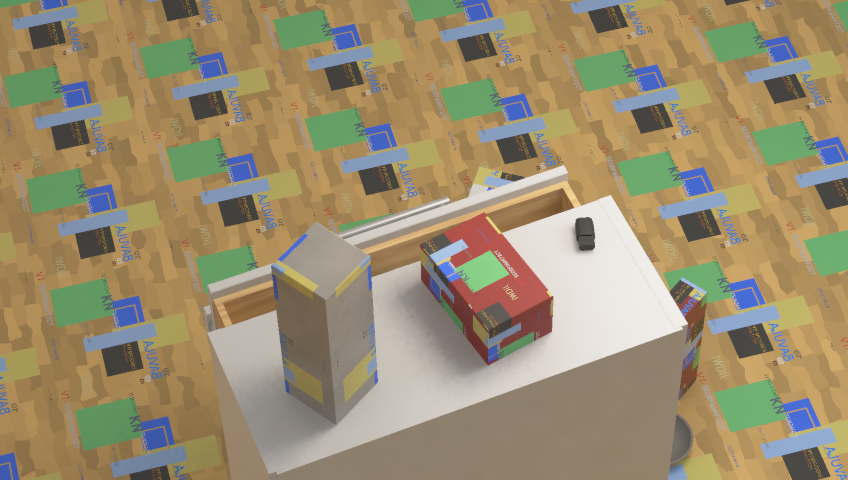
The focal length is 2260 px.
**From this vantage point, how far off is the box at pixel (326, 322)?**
2.1 meters.

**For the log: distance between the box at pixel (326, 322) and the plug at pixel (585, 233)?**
0.4 meters.

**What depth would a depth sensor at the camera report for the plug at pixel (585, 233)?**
2.4 meters.

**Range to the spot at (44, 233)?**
3.0 meters.

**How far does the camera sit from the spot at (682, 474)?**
2.8 meters.

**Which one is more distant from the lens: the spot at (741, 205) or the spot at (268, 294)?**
The spot at (741, 205).

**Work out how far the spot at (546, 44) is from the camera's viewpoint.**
3.2 meters.

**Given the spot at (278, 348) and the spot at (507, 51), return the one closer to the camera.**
The spot at (278, 348).

